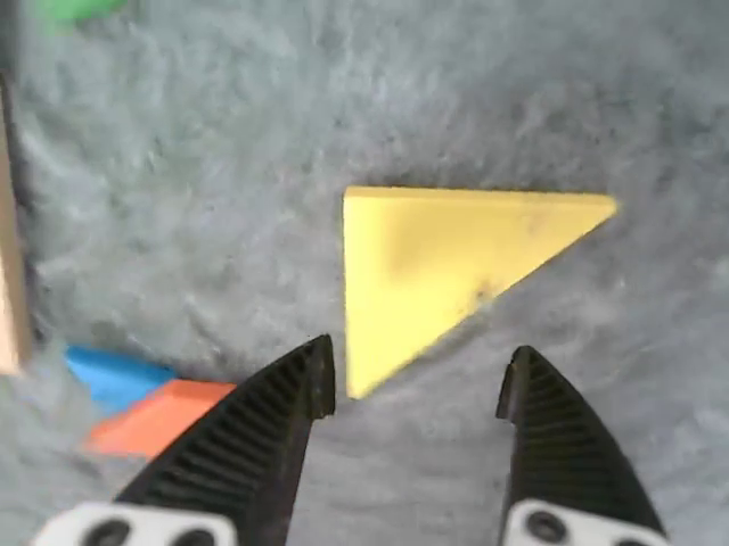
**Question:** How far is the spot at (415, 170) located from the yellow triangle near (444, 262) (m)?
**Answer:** 0.027

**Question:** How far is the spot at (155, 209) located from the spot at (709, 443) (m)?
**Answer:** 0.205

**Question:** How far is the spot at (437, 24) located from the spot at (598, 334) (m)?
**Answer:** 0.107

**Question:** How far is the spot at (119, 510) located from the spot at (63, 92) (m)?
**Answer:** 0.112

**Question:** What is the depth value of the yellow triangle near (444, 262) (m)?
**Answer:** 0.147

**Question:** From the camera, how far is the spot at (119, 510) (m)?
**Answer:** 0.075

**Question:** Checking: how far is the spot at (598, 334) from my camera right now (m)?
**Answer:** 0.167

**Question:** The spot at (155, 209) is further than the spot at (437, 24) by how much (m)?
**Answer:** 0.023

